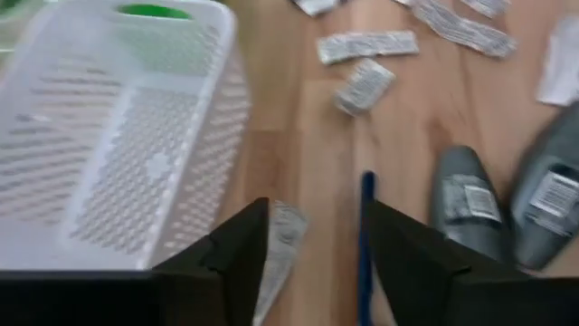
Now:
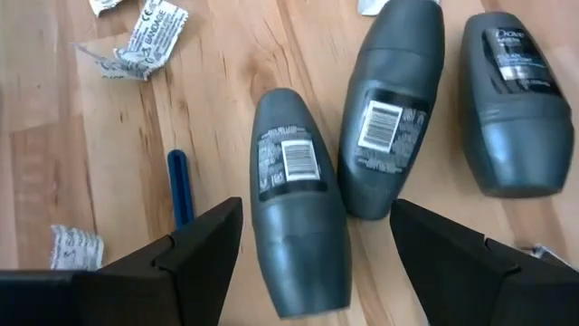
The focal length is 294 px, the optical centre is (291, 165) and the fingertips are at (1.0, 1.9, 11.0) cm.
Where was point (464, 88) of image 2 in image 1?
out of view
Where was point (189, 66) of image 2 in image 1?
[384, 112]
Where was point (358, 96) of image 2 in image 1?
[536, 165]
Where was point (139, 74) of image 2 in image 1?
[349, 110]
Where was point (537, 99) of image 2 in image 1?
out of view
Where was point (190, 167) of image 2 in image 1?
[378, 185]
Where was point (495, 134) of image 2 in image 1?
out of view
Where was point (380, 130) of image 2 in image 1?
[554, 197]
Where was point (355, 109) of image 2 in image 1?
[531, 174]
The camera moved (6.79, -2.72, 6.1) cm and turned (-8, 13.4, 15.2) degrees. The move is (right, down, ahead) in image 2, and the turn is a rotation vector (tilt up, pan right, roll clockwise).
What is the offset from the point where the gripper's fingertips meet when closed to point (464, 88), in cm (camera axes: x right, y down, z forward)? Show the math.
In image 1: out of view, so can't triangulate
Depth ≈ 16.2 cm
Right of the camera = (x - centre x) · depth / focal length = (464 - 291) · 16.2 / 294 = 9.5 cm
Down from the camera = (y - centre y) · depth / focal length = (88 - 165) · 16.2 / 294 = -4.2 cm
Offset = (right, down, depth) - fingertips = (9.5, -4.2, 16.2) - (1.0, 1.9, 11.0) = (8.5, -6.1, 5.2) cm
Between the fingers? no
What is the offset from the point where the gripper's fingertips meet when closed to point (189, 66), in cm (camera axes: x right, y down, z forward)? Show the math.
In image 1: (384, 112)
Lens distortion: small
With the camera's turn undone = (384, 112) rotated by (8, -13.4, -15.2) degrees = (293, 58)
Disparity in x = 293 - 189 = 104 px
Pixels from centre = 293 - 291 = 2 px
Depth = (focal length · move right - pixels from centre · move ahead) / disparity = (294 · 6.79 - 2 · 6.1) / 104 = (1996.26 - 12.2) / 104 = 1984.06 / 104 = 19.1 cm
Right of the camera = (x - centre x) · depth / focal length = (189 - 291) · 19.1 / 294 = -6.6 cm
Down from the camera = (y - centre y) · depth / focal length = (66 - 165) · 19.1 / 294 = -6.4 cm
Offset = (right, down, depth) - fingertips = (-6.6, -6.4, 19.1) - (1.0, 1.9, 11.0) = (-7.6, -8.3, 8.1) cm
Between the fingers? no
